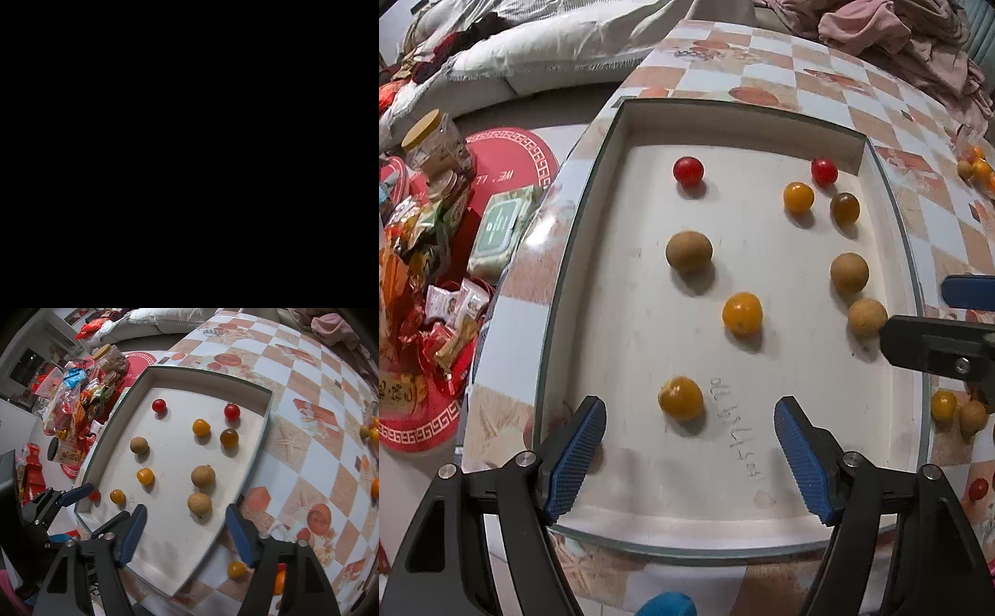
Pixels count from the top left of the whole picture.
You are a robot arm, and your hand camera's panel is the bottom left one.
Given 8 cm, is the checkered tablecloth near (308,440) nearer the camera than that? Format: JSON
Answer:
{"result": false}
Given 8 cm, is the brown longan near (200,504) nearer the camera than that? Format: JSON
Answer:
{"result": false}
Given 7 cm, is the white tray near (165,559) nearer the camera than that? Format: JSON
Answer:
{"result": false}
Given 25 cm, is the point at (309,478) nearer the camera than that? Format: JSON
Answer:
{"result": true}
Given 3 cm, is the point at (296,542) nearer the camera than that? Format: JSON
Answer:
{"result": false}
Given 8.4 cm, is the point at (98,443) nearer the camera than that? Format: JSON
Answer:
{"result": false}
